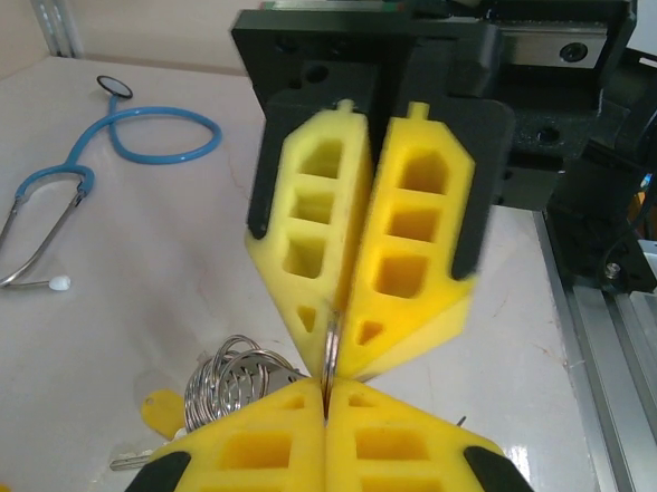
<question>Order the surface at [372, 223] and the surface at [591, 481] by distance to the camera: which is closest?</question>
<answer>the surface at [372, 223]</answer>
<question>Given the surface at [11, 416] and the surface at [594, 362], return the one closer to the camera.</question>
<answer>the surface at [11, 416]</answer>
<question>How far do you reckon the surface at [591, 481] is from the surface at [594, 362]?</question>
<answer>~8.5 centimeters</answer>
<question>Hey, which is nearer the camera, the surface at [111, 244] or the surface at [19, 180]?</question>
<answer>the surface at [111, 244]</answer>
<question>Camera-to-surface at [636, 229] range?</question>
<answer>~41.7 centimeters</answer>
<question>Let me check the distance from the surface at [636, 229] to the surface at [111, 244].</question>
<answer>~47.7 centimeters</answer>
